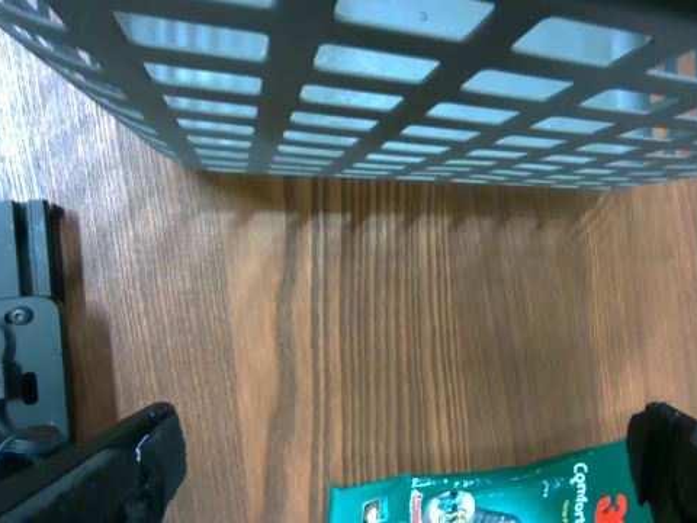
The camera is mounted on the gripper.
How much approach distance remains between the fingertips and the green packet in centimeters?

16.5

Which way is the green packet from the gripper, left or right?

right

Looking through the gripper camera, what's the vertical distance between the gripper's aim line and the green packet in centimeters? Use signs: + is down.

22.8

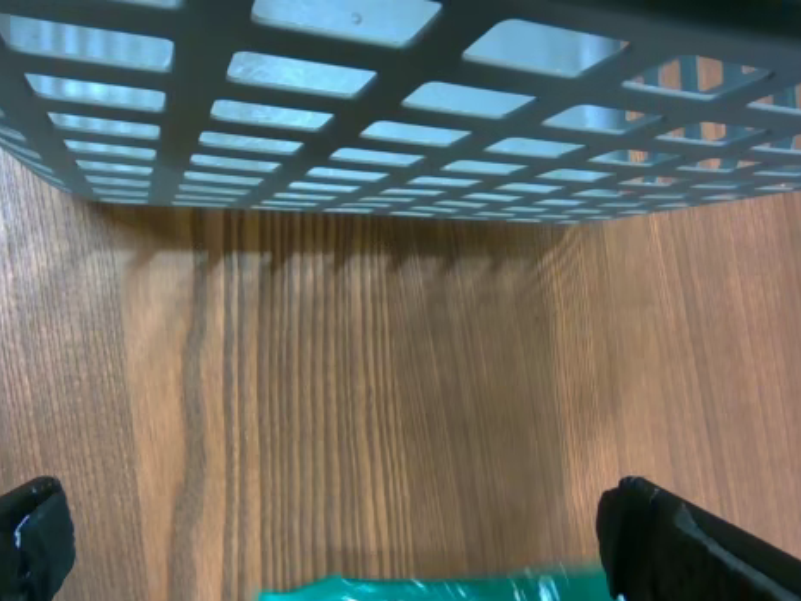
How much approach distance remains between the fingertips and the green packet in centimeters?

17.2

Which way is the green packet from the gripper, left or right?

right

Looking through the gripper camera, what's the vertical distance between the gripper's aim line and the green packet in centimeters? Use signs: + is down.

24.9

